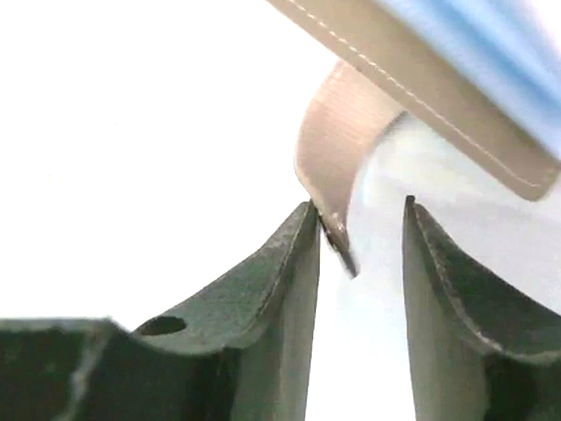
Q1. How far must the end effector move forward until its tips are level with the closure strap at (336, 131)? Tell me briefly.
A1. Close to 2.1 centimeters.

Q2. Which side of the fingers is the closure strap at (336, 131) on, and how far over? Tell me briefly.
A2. Probably 0.6 centimeters to the left.

